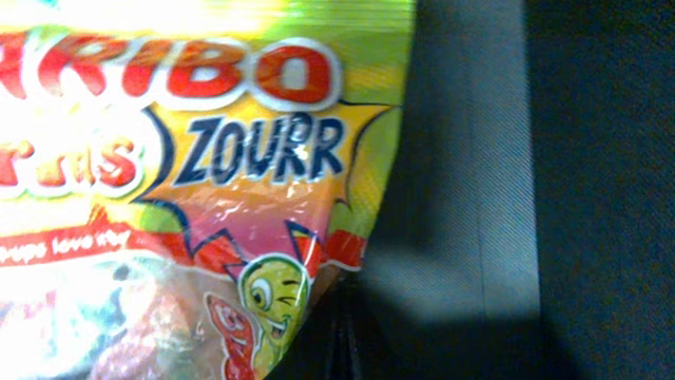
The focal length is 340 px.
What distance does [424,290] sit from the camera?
0.135 meters

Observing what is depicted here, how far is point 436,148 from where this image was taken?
0.137 meters

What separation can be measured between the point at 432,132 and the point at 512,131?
0.100 ft

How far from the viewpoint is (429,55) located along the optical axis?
13.4 centimetres

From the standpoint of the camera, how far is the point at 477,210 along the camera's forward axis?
0.135 m

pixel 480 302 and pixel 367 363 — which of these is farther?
pixel 480 302

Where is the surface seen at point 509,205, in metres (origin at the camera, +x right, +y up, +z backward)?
(0.066, -0.006, -0.134)

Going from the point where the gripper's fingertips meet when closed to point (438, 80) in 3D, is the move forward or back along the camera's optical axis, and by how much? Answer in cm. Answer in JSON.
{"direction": "forward", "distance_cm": 4.0}

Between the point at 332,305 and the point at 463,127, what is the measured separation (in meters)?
0.090

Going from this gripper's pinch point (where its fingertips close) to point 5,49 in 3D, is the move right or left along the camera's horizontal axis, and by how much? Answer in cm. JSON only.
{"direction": "left", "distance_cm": 10.6}

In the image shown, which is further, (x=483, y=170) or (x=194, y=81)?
(x=483, y=170)

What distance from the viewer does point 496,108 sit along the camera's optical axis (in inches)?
5.27

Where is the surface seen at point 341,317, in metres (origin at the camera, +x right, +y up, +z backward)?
(0.000, -0.029, -0.080)

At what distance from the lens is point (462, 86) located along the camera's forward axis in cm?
13.5

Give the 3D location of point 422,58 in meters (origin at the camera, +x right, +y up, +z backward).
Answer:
(0.032, 0.052, -0.134)

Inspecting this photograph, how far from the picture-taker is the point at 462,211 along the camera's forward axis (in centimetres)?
13.6

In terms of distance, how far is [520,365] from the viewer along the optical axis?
13.1 centimetres

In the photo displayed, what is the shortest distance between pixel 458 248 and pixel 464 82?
6.5 cm

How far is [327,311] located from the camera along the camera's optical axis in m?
0.079

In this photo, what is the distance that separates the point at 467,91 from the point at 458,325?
9.2 cm

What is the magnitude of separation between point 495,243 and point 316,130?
0.082 metres

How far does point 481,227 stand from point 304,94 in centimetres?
8.5

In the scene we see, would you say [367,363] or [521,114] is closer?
[367,363]

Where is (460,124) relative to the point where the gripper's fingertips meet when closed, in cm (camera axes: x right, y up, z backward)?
(4.8, 6.0, -4.0)

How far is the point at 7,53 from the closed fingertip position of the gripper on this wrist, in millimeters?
132
